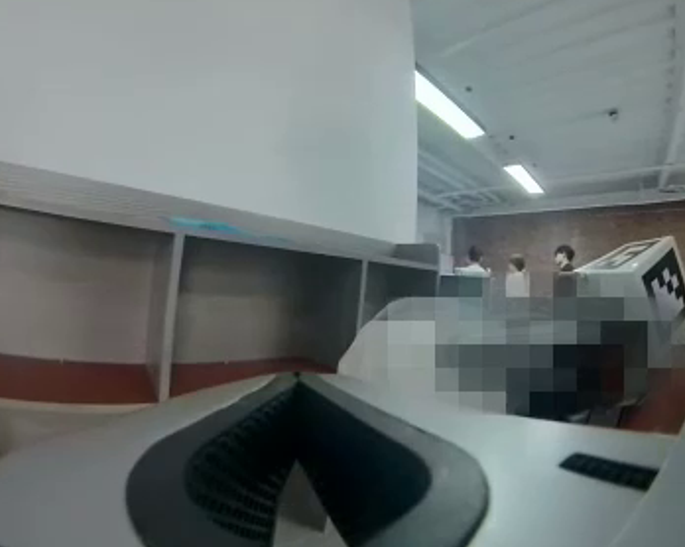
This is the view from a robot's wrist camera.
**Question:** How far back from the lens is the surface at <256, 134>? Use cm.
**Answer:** 49.7 cm

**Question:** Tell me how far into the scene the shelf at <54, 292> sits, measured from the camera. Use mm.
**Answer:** 299 mm

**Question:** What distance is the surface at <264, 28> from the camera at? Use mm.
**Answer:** 476 mm

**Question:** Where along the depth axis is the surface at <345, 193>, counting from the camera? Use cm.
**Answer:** 66.1 cm

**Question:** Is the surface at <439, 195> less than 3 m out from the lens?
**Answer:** No

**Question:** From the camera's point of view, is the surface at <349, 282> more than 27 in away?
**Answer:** No

